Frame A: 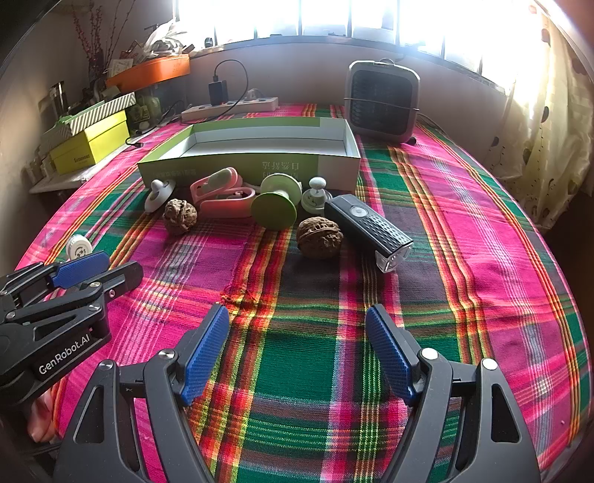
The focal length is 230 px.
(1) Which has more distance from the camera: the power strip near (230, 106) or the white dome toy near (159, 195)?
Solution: The farther one is the power strip.
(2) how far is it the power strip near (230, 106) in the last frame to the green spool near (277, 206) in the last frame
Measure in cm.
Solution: ~46.3 centimetres
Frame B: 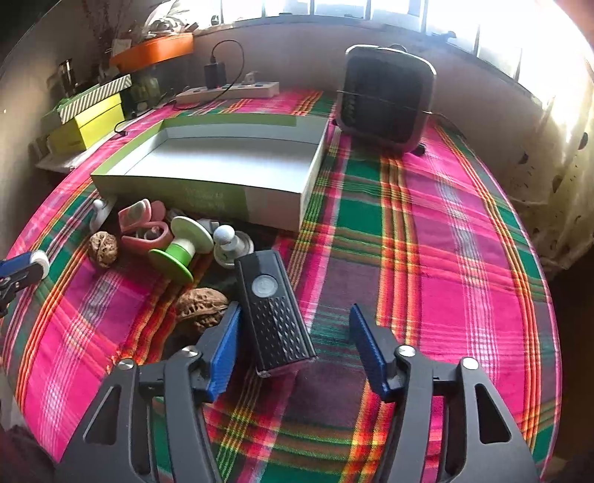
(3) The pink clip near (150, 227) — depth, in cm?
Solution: Estimated at 14.5 centimetres.
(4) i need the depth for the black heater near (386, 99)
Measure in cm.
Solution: Estimated at 20.4 centimetres.
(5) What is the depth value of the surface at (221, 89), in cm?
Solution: 40.3 centimetres, roughly.
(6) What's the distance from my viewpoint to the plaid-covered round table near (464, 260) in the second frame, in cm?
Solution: 14.9 centimetres from the camera.
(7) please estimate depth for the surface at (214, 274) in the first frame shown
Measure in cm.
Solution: It's 14.3 centimetres away.
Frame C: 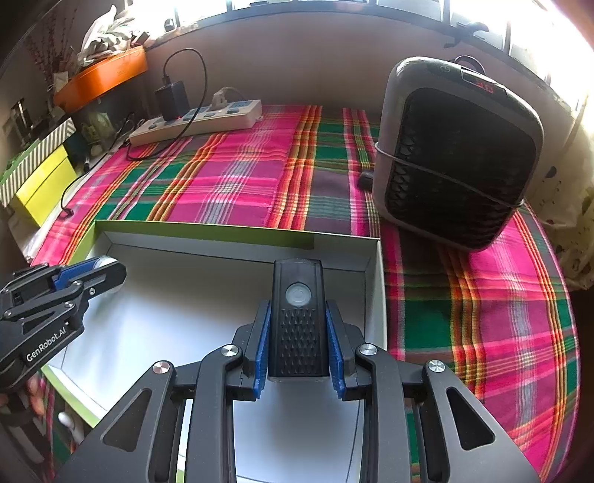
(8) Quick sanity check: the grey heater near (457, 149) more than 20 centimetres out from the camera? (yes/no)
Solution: No.
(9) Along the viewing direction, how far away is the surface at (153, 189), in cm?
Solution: 22.2 centimetres or so.
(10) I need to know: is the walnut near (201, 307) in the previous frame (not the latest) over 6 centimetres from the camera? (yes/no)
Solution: Yes.
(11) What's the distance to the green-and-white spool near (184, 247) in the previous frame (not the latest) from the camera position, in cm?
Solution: The camera is 12.5 centimetres from the green-and-white spool near (184, 247) in the previous frame (not the latest).
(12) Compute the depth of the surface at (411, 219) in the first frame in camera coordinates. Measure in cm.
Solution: About 18.1 centimetres.
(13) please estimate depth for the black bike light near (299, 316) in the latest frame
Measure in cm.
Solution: Close to 10.3 centimetres.
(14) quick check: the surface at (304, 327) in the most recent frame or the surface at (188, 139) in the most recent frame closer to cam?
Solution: The surface at (304, 327) in the most recent frame, by the look of it.
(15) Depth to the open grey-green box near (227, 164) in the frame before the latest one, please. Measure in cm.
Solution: Depth: 21.9 centimetres.
